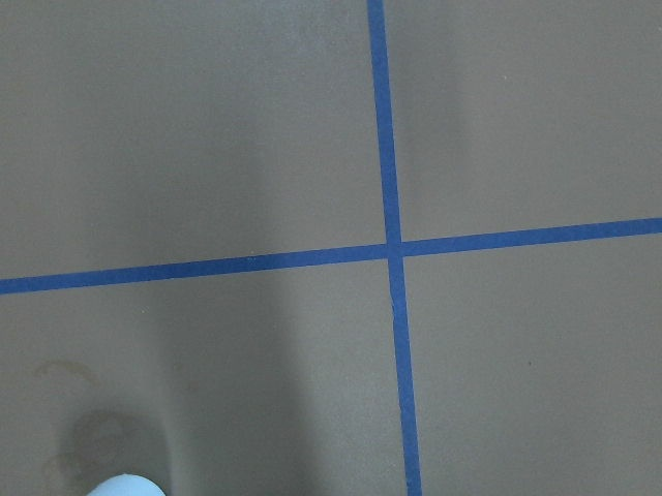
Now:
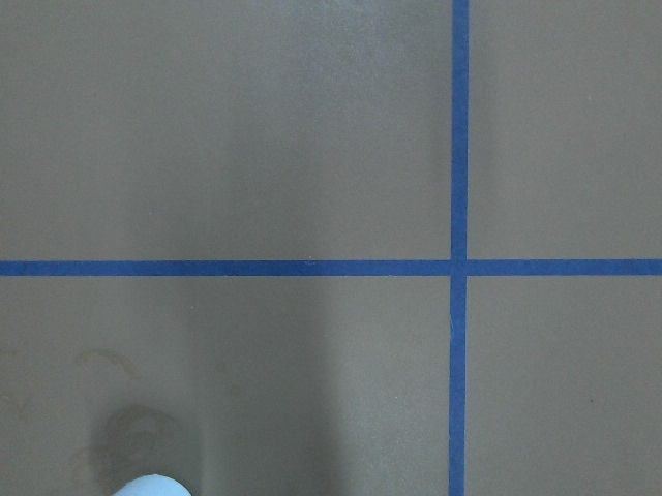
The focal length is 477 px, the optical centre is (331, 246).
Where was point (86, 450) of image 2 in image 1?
[55, 457]
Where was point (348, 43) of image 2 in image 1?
[268, 42]
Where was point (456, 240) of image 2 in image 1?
[390, 224]
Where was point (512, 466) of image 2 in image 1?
[462, 432]
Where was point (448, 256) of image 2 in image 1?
[384, 240]
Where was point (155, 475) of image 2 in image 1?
[125, 475]
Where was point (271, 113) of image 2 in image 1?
[201, 116]
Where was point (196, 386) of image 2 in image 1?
[155, 387]
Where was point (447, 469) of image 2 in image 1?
[401, 441]
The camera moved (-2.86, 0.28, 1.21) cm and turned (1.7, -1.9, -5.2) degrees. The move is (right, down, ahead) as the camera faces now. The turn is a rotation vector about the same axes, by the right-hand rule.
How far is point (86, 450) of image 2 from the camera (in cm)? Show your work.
Match in image 1: (55, 457)
Lens distortion: small
Corrected for the turn = (55, 457) rotated by (-1.7, 1.9, 5.2) degrees = (54, 445)
Shift in x = 54 - 86 = -32 px
Pixels from centre = 54 - 331 = -277 px
Depth = (focal length * move right - pixels from centre * move ahead) / shift = (477 * (-2.86) - (-277) * 1.21) / (-32) = (-1364.22 - (-335.17)) / (-32) = -1029.05 / (-32) = 32.2 cm
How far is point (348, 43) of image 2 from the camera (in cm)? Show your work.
Match in image 1: (268, 42)
Lens distortion: small
Corrected for the turn = (268, 42) rotated by (-1.7, 1.9, 5.2) degrees = (302, 55)
Shift in x = 302 - 348 = -46 px
Pixels from centre = 302 - 331 = -29 px
Depth = (focal length * move right - pixels from centre * move ahead) / shift = (477 * (-2.86) - (-29) * 1.21) / (-46) = (-1364.22 - (-35.09)) / (-46) = -1329.13 / (-46) = 28.9 cm
